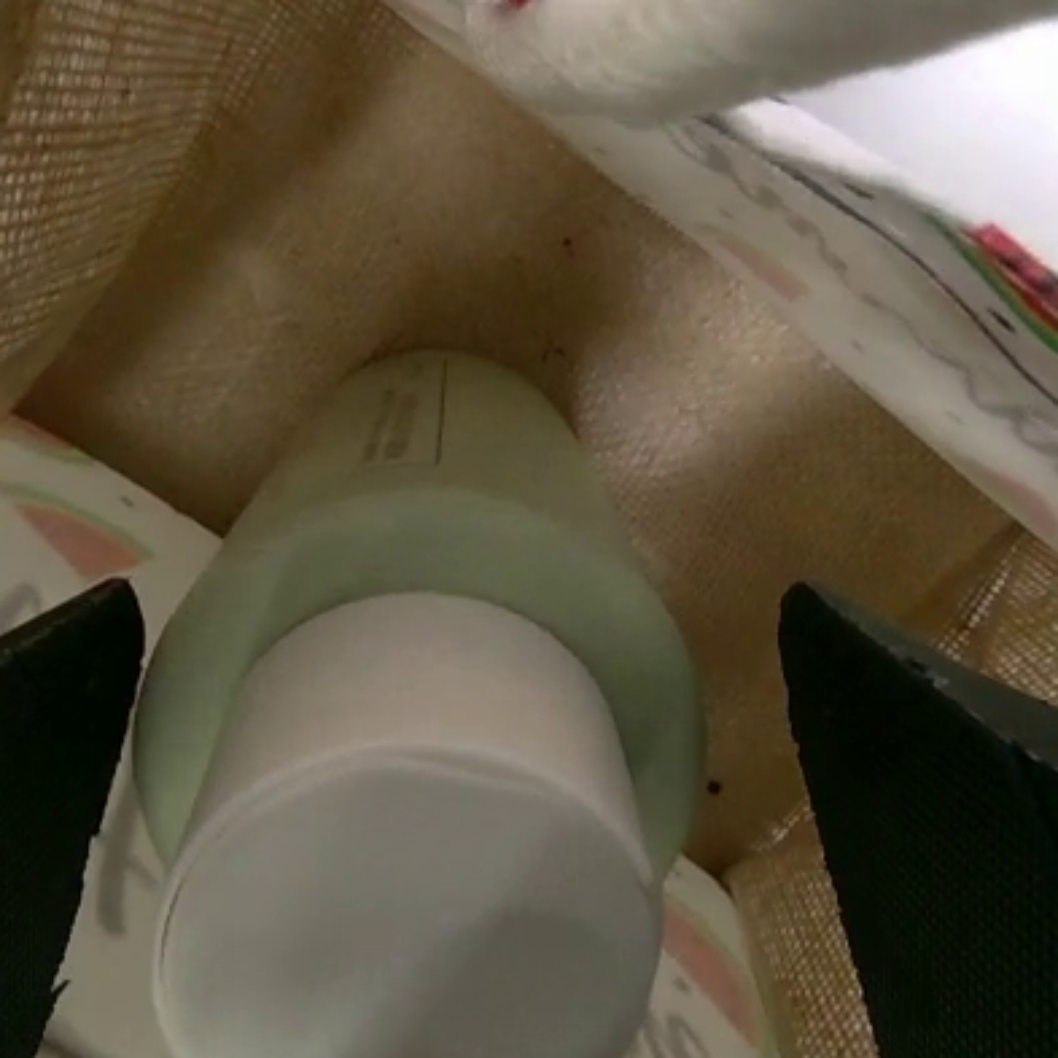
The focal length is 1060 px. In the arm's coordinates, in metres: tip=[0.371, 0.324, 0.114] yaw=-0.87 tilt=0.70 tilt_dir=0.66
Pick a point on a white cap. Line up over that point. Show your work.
White cap: at (413, 900)
Where the gripper would land: (455, 593)
Error right in the image: about -0.005 m
Error up in the image: about -0.013 m
Image right, in the arm's axes = (cos(yaw), sin(yaw)) = (cos(-0.87), sin(-0.87)) = (0.645, -0.764)
Image up, in the arm's axes = (-sin(yaw), cos(yaw)) = (0.764, 0.645)
Move = error right * image right + error up * image up = -0.005 * (0.645, -0.764) + (-0.013) * (0.764, 0.645) = (-0.013, -0.005) m
Target = tip + move = (0.371, 0.324) + (-0.013, -0.005) = (0.358, 0.319) m
Length of the move = sqrt((-0.013)^2 + (-0.005)^2) = 0.014 m
Lined up before moving (within 0.02 m)? 0.014 < 0.02, so yes
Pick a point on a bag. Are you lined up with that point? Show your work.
Bag: at (316, 200)
Where the gripper would land: (455, 593)
Error right in the image: about -0.028 m
Error up in the image: about 0.059 m
Image right, in the arm's axes = (cos(yaw), sin(yaw)) = (cos(-0.87), sin(-0.87)) = (0.645, -0.764)
Image up, in the arm's axes = (-sin(yaw), cos(yaw)) = (0.764, 0.645)
Move = error right * image right + error up * image up = -0.028 * (0.645, -0.764) + 0.059 * (0.764, 0.645) = (0.027, 0.059) m
Target = tip + move = (0.371, 0.324) + (0.027, 0.059) = (0.398, 0.383) m
Length of the move = sqrt(0.027^2 + 0.059^2) = 0.065 m
Lined up (within 0.02 m)? 0.065 >= 0.02, so no
